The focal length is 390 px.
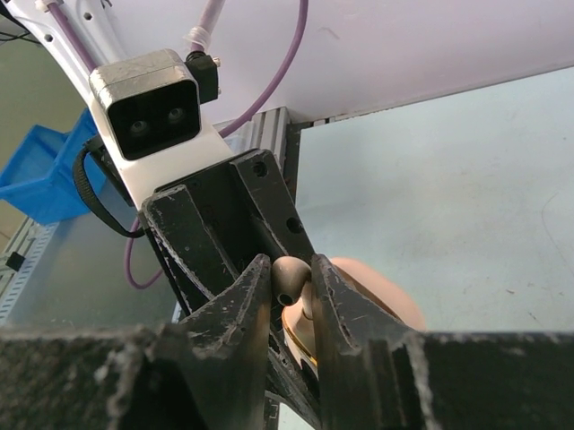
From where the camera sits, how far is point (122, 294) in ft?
1.92

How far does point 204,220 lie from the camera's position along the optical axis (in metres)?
0.19

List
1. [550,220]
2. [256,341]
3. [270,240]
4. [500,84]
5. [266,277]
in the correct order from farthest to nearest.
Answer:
[500,84]
[550,220]
[270,240]
[266,277]
[256,341]

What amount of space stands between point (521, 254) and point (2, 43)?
808 millimetres

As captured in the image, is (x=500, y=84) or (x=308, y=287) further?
(x=500, y=84)

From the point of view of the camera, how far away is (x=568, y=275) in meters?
0.38

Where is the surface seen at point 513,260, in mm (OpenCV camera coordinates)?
(246, 49, 413)

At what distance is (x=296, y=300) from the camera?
14.7 cm

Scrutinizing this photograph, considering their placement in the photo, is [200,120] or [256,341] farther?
[200,120]

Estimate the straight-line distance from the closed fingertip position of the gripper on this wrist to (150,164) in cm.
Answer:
9.5

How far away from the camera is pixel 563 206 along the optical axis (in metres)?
0.43

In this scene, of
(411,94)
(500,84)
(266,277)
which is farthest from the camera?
(411,94)

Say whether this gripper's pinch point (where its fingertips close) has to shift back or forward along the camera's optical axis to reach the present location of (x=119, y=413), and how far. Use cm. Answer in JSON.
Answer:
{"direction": "back", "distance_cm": 11.4}

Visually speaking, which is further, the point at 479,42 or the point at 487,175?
the point at 479,42

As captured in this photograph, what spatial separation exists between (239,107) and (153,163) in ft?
1.96

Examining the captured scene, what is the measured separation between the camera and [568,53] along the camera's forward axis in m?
0.62

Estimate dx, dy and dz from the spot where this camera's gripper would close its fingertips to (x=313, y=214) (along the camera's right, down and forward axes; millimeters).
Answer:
(37, -19, 405)

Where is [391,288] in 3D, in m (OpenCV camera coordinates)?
(0.037, 0.026, 0.136)

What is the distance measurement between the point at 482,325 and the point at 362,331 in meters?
0.37

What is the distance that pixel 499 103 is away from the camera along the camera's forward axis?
56.6 cm

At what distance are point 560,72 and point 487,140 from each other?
171 millimetres

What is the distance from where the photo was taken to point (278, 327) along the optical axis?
16.3 cm

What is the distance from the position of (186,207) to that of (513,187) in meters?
0.44

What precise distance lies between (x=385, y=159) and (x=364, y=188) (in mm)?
62

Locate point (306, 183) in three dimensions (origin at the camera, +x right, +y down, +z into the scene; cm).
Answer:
(3.0, -4.9, 60.0)

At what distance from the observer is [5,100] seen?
135.1 cm

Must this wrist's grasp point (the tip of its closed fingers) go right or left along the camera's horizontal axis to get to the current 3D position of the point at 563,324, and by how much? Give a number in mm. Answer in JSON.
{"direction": "right", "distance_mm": 261}
